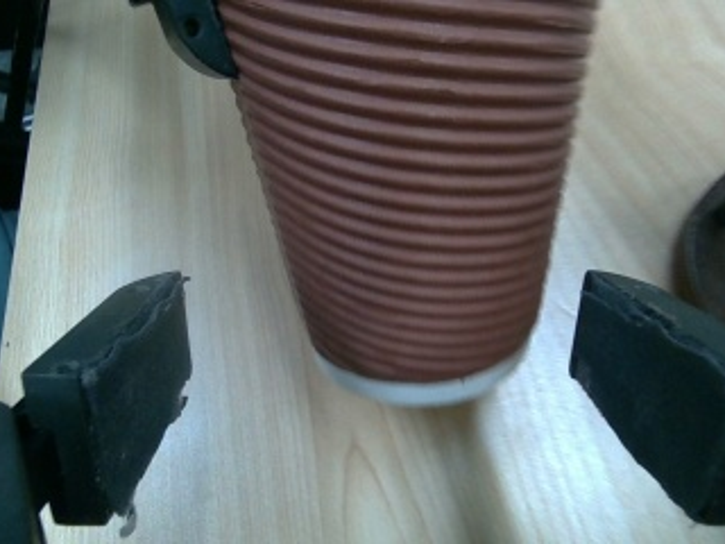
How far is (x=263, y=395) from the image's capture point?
0.164 m

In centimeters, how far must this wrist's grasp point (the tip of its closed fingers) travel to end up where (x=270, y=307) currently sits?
7.7

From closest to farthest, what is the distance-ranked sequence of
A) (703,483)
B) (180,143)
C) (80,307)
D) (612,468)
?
(703,483)
(612,468)
(80,307)
(180,143)

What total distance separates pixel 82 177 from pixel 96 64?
0.081 m

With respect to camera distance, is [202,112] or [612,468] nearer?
[612,468]

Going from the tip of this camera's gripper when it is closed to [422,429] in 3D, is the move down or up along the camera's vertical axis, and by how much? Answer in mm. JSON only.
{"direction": "down", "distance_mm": 40}

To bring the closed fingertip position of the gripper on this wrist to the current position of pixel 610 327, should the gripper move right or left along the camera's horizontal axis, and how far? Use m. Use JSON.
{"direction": "right", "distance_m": 0.041}

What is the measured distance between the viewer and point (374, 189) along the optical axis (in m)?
0.093

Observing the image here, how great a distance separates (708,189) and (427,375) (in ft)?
0.463

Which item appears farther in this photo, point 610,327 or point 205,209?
point 205,209

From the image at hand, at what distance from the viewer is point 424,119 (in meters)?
0.085

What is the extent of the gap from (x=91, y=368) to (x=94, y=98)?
0.800 ft

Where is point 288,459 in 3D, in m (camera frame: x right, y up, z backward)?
(-0.023, -0.059, -0.153)

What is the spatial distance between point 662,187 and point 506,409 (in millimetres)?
104

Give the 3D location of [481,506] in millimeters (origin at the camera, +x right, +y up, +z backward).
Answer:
(34, -67, -142)

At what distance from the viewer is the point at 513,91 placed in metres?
0.085

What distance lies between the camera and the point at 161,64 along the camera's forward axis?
0.252 m

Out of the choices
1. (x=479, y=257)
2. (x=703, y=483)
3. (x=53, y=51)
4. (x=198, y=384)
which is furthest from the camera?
(x=53, y=51)

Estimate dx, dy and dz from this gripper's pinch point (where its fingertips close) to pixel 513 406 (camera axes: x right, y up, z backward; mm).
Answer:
(43, -33, -42)

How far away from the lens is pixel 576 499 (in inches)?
5.54

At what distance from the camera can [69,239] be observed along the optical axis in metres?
0.205

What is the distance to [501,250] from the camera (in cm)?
10.1

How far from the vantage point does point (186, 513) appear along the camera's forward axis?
0.488 ft

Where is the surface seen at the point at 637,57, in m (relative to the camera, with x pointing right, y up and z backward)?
(0.119, 0.093, -0.217)

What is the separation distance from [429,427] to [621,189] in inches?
4.50

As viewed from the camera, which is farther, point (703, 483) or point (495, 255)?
point (495, 255)

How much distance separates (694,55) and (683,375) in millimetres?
200
